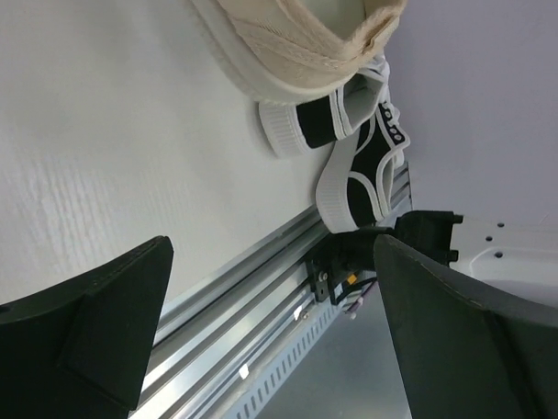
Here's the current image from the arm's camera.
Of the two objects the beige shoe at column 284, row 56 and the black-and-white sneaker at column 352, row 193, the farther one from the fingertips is the black-and-white sneaker.
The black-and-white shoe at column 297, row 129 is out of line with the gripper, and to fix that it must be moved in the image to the left.
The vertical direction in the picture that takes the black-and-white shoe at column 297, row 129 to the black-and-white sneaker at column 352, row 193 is down.
